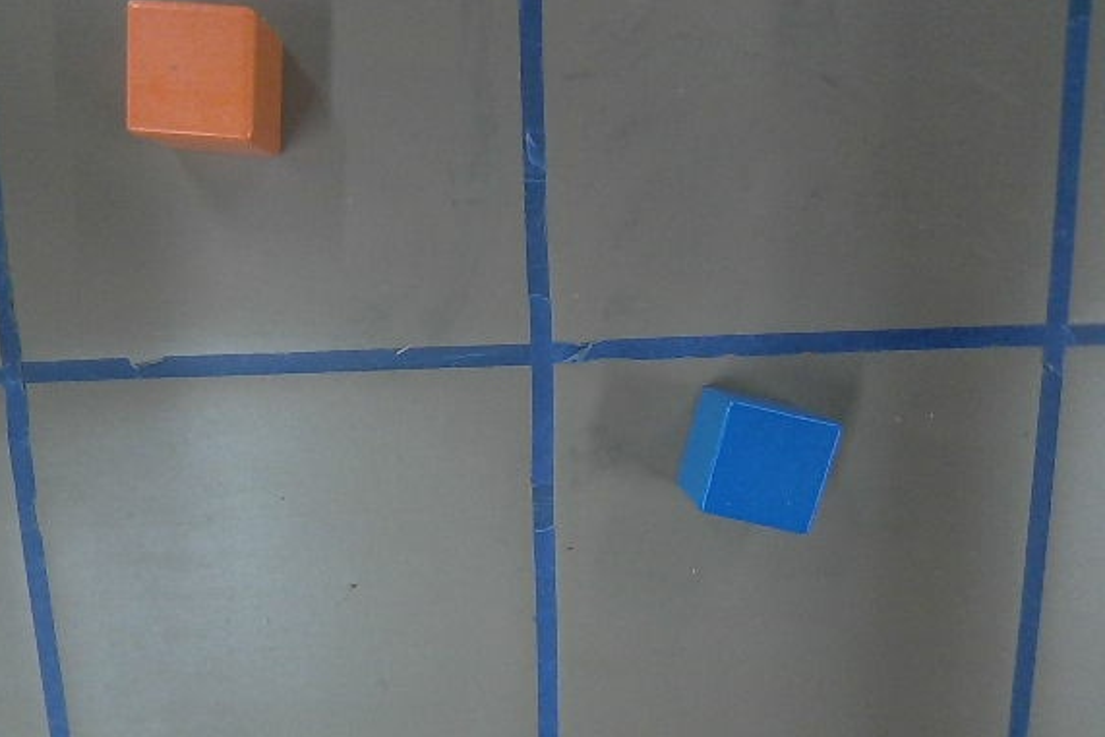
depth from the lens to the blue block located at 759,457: 14.7 inches
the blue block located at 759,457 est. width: 2.5 inches
